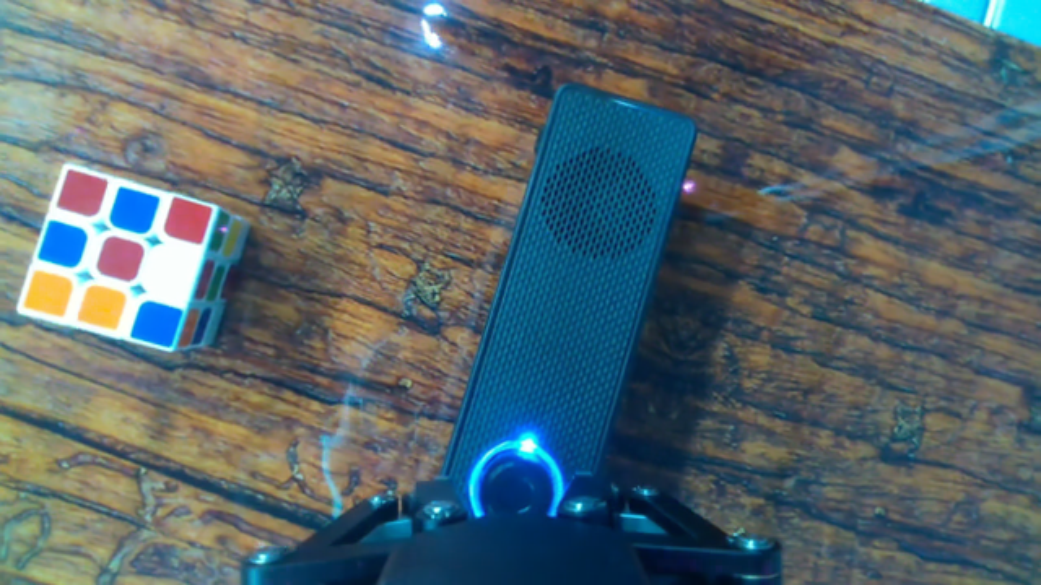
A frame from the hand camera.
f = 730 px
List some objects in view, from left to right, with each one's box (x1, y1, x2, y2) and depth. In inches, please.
- rubik's cube: [18, 164, 249, 351]; 10.4 in
- black rectangular speaker: [442, 84, 696, 509]; 11.2 in

